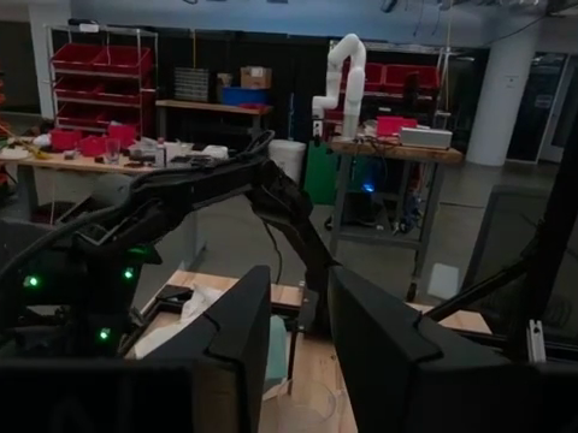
depth of point (86, 104) ... 5.19 m
point (145, 37) behind point (453, 158) (depth) ... 2.67 m
lens-to-point (473, 131) distance ... 5.67 m
range point (155, 106) to point (19, 27) ... 2.31 m
point (155, 106) observed depth ... 5.13 m
point (19, 27) range from camera ... 5.24 m
spatial distance point (86, 104) to point (145, 37) ... 1.21 m
depth of point (265, 24) ... 5.27 m
